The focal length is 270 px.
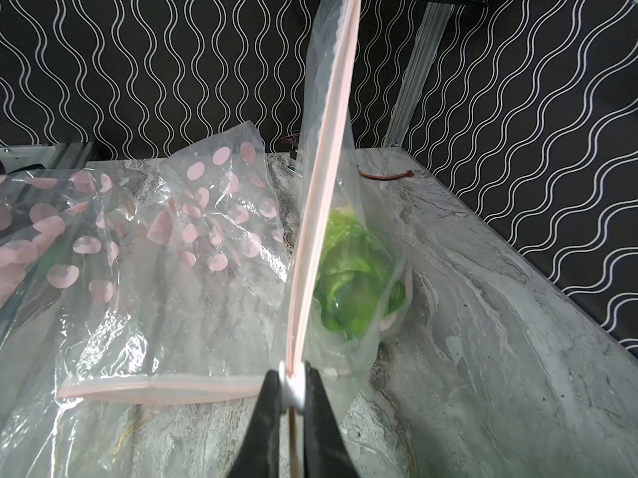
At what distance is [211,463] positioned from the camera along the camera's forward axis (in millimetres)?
222

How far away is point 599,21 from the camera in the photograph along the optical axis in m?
0.40

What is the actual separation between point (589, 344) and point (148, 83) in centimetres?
79.9

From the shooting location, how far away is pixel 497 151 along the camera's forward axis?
1.778ft

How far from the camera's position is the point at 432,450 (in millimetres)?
264

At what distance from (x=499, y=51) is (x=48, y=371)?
2.558 feet

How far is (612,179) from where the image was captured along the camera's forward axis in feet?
1.37

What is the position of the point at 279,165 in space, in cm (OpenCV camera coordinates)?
(-8.7, -14.7, 56.2)

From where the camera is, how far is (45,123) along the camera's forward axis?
17.94 inches

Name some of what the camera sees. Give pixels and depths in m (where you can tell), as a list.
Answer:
- white slider (293, 391): 0.087 m
- pink zip strip (323, 198)
- marble table (483, 330): 0.370 m
- clear bag (369, 330)

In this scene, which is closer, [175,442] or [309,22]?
[175,442]

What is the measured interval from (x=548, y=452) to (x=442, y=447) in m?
0.11

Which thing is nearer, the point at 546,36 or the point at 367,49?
the point at 546,36

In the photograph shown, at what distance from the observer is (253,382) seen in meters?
0.27

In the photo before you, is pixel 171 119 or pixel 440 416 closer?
pixel 440 416

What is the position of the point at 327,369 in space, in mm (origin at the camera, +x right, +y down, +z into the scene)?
(7, 129, 290)

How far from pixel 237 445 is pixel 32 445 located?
16.7 centimetres

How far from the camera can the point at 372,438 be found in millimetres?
260
